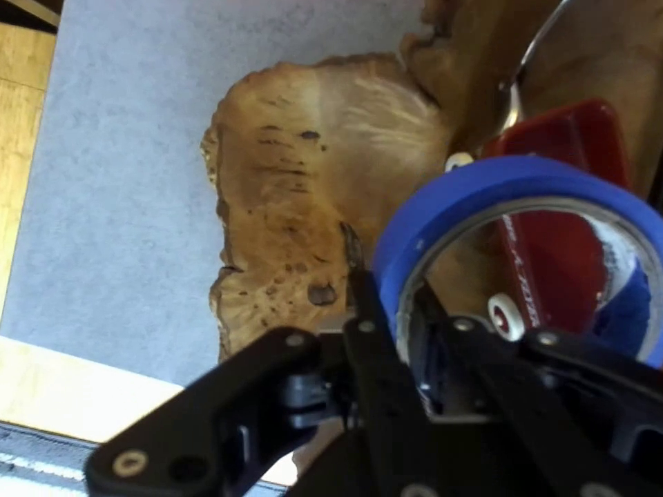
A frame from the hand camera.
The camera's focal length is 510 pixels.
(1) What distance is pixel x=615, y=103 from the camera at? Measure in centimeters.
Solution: 22.5 centimeters
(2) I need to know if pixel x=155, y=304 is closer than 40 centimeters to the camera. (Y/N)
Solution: Y
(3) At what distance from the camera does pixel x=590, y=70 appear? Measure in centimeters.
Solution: 22.0 centimeters
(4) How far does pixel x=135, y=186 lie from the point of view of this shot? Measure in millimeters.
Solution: 233 millimeters
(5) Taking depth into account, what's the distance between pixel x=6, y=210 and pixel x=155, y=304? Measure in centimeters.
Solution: 101.4 centimeters
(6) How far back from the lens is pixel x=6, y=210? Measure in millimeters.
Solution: 1046 millimeters
